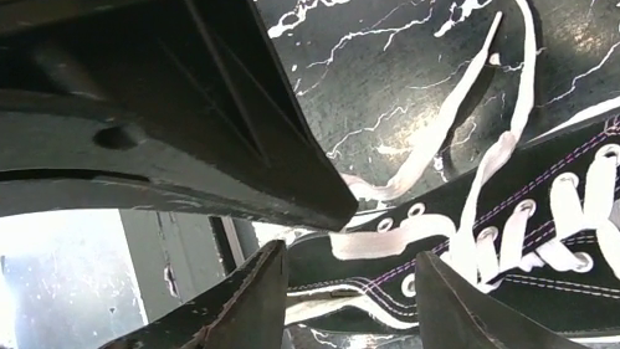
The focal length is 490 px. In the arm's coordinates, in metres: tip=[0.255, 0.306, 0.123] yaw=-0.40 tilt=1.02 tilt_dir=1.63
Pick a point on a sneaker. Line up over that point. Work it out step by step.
Sneaker: at (610, 222)
Going straight down, the gripper lands at: (484, 235)
Error right in the picture ≈ 0.063 m
Error up in the picture ≈ 0.010 m
Picture right, in the arm's axes = (cos(yaw), sin(yaw)) = (cos(-0.40), sin(-0.40)) = (0.921, -0.389)
Picture up, in the arm's axes = (-sin(yaw), cos(yaw)) = (0.389, 0.921)
Move = error right * picture right + error up * picture up = 0.063 * (0.921, -0.389) + 0.010 * (0.389, 0.921) = (0.062, -0.015) m
Goal = tip + move = (0.255, 0.306) + (0.062, -0.015) = (0.317, 0.291) m
Distance to move = sqrt(0.062^2 + (-0.015)^2) = 0.064 m
Lined up before moving (within 0.02 m)? 0.064 >= 0.02, so no
